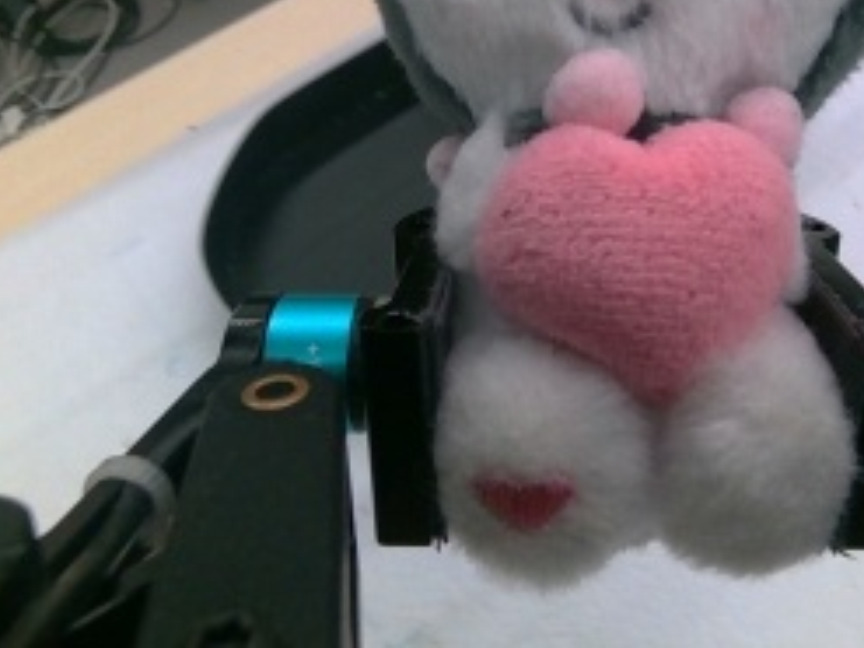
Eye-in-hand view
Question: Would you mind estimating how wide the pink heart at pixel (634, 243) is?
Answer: roughly 0.8 in

